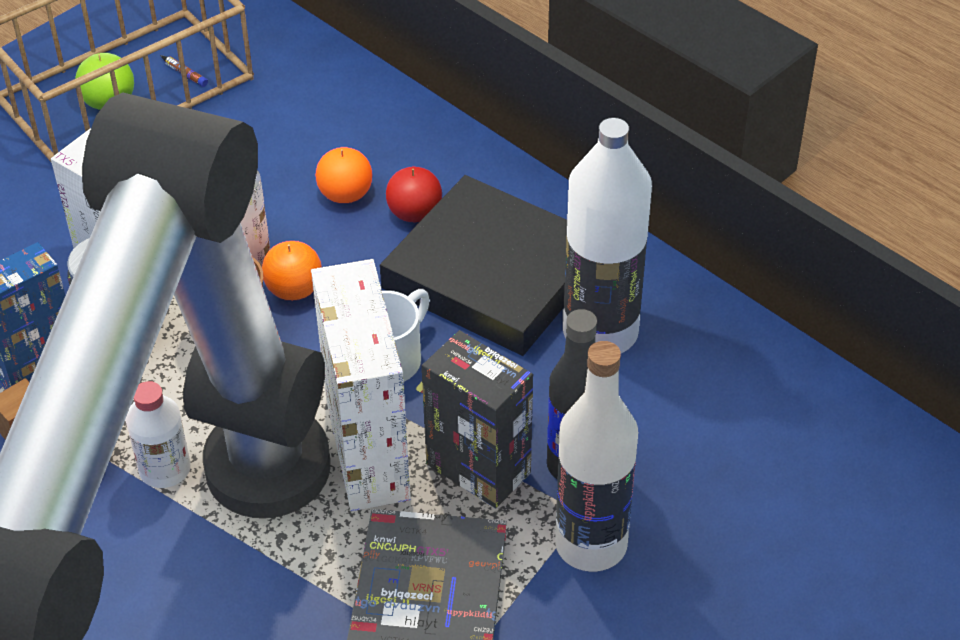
Q1. I'm trying to tell which is farther from the camera, the box near 485,264 or pixel 445,589.
A1. Probably the box near 485,264.

Q2. I'm trying to tell which is farther from the camera, the bottle near 608,236 or pixel 94,283.
A2. Probably the bottle near 608,236.

Q3. I'm trying to tell which is farther from the camera, pixel 160,389 or pixel 373,116.
A3. Probably pixel 373,116.

Q4. I'm trying to tell which is farther from the camera, pixel 96,178 or pixel 642,430.
A4. Probably pixel 642,430.

Q5. How far is pixel 350,160 from me, looking through this camera?
A5. That's 7.1 ft.

Q6. Estimate the real-world distance between pixel 445,589 and the bottle near 608,236.
A6. I get 1.3 ft.

